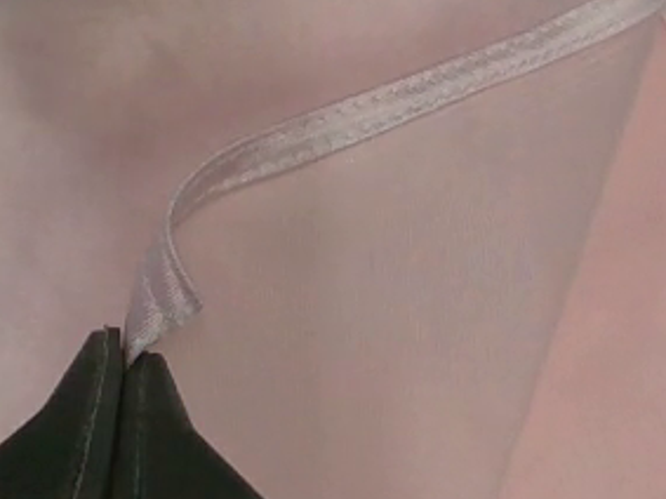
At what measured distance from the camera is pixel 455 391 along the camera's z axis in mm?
211

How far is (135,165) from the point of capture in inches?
7.63

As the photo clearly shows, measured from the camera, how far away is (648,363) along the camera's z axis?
22.4 centimetres

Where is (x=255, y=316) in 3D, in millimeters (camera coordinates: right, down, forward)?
(-17, 15, 200)

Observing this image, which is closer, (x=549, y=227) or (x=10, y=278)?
(x=10, y=278)

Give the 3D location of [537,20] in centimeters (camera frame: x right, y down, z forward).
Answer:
(4.5, -5.1, 21.6)

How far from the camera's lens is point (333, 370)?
204mm

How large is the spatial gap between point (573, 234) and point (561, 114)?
0.027 meters

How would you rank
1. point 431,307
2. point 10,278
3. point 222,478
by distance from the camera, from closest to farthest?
1. point 222,478
2. point 10,278
3. point 431,307

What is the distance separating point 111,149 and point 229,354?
0.051 meters

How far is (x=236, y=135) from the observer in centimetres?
19.9

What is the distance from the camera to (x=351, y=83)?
205 millimetres

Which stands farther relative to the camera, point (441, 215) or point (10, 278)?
point (441, 215)

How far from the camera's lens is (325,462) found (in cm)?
20.4

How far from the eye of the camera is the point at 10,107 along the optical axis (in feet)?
0.615

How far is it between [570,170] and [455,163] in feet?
0.089

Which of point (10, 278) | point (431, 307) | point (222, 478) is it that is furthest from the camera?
point (431, 307)

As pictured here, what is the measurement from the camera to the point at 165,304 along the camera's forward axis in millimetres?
192

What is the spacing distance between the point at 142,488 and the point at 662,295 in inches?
6.53

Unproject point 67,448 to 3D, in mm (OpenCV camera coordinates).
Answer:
(-29, 22, 96)

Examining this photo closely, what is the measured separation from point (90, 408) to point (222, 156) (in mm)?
96

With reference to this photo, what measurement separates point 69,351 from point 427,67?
3.92 inches
